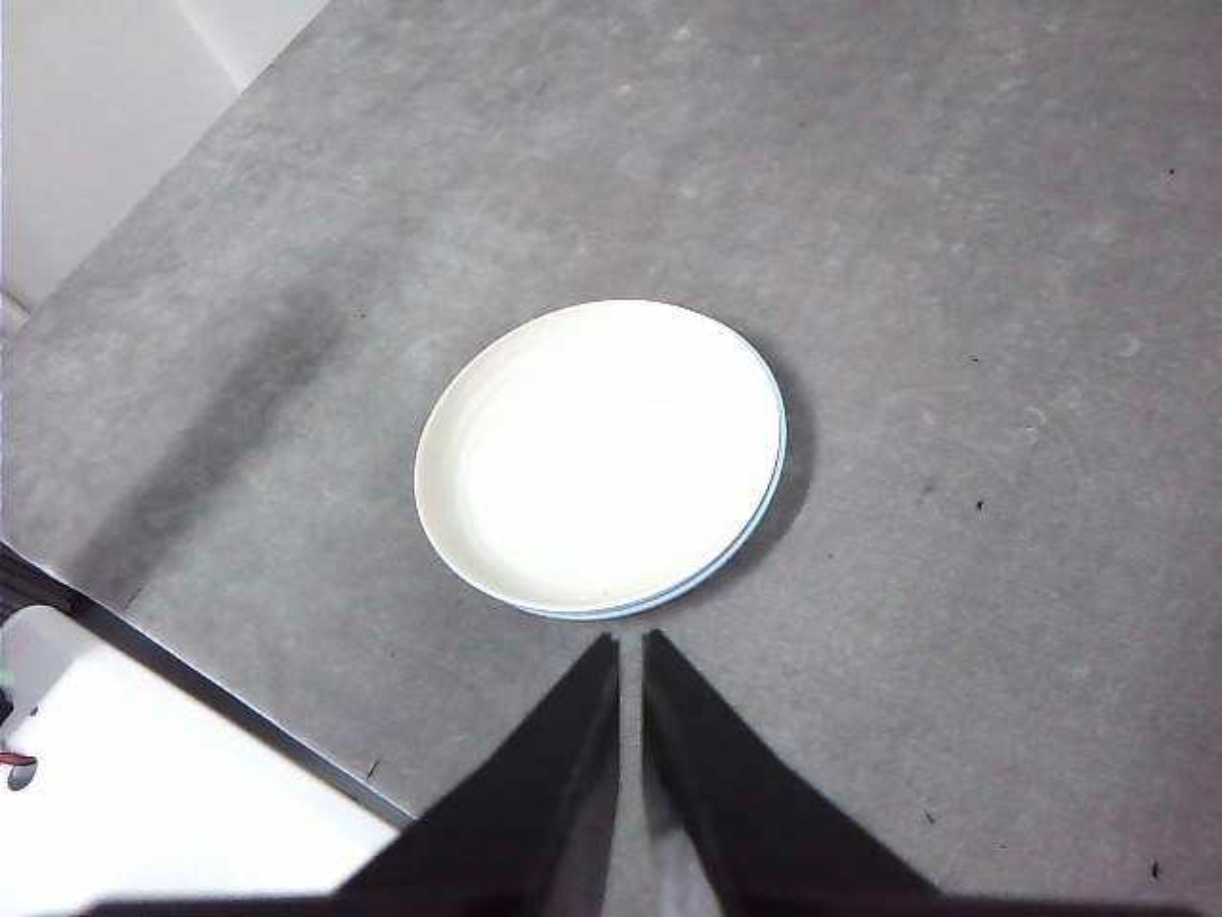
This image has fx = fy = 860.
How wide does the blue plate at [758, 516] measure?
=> 8.3 in
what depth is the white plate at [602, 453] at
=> 19.3 in
